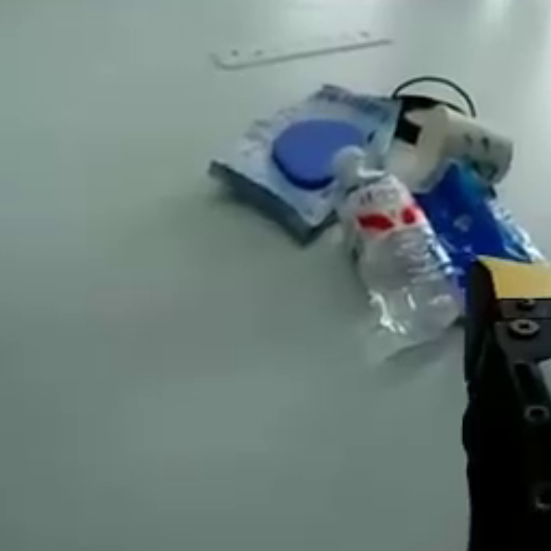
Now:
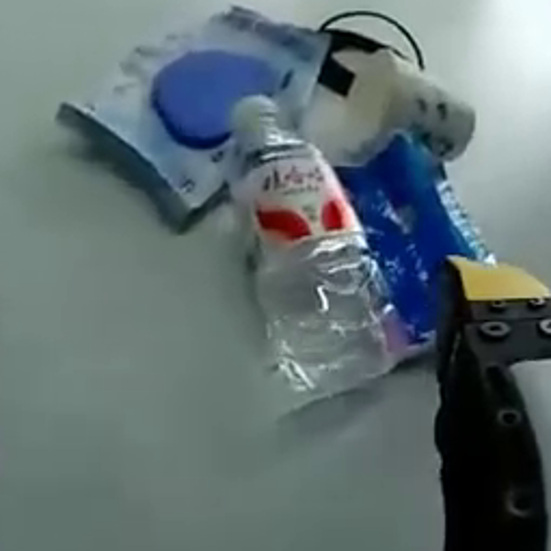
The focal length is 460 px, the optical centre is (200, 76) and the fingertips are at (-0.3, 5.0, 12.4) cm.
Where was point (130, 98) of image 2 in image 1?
[256, 157]
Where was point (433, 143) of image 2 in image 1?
[482, 169]
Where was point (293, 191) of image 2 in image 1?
[382, 203]
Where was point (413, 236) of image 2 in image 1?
[470, 236]
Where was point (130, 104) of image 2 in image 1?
[257, 162]
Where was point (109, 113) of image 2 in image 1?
[244, 168]
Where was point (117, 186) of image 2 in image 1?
[254, 220]
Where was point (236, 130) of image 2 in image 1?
[337, 174]
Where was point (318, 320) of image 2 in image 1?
[406, 289]
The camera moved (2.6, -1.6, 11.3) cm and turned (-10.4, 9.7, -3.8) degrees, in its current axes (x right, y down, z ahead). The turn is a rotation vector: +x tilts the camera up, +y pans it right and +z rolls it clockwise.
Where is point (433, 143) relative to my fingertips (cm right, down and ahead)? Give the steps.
In image 1: (482, 169)
Lens distortion: too large to triangulate
Estimated depth ≈ 28.2 cm
Right of the camera ≈ 15.9 cm
Down from the camera ≈ 4.5 cm
Offset = (right, down, depth) - fingertips = (15.9, 4.5, 28.2) - (-0.3, 5.0, 12.4) = (16.2, -0.5, 15.8) cm
Between the fingers? no
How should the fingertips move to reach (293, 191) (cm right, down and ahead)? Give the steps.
In image 1: (382, 203)
Lens distortion: too large to triangulate
Estimated depth ≈ 21.0 cm
Right of the camera ≈ 4.4 cm
Down from the camera ≈ 5.4 cm
Offset = (right, down, depth) - fingertips = (4.4, 5.4, 21.0) - (-0.3, 5.0, 12.4) = (4.7, 0.4, 8.6) cm
Between the fingers? no
